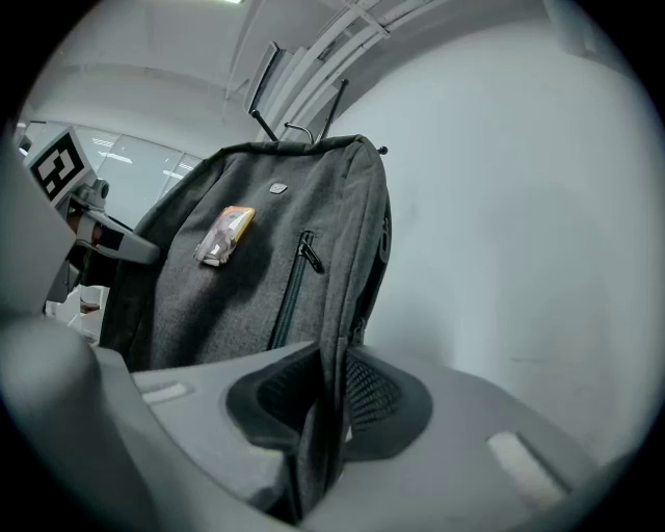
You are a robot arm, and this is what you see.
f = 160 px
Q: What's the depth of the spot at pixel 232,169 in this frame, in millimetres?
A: The camera is 181mm from the spot at pixel 232,169.
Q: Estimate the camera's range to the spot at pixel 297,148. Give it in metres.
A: The camera is 0.198m from the spot at pixel 297,148.
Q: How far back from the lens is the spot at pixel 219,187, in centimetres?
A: The depth is 16.7cm.
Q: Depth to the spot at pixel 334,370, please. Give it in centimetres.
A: Depth: 8.8cm.
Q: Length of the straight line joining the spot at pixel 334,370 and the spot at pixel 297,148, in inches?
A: About 10.6in apart.
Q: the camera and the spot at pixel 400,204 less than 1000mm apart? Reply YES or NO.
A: YES
